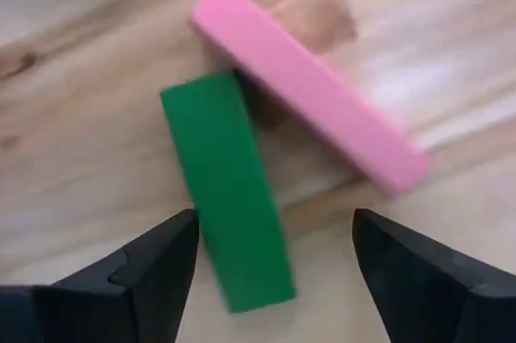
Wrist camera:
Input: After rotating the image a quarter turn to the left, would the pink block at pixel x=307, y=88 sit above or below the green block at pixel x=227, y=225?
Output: above
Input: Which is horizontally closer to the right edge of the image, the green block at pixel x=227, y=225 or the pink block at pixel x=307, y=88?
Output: the pink block
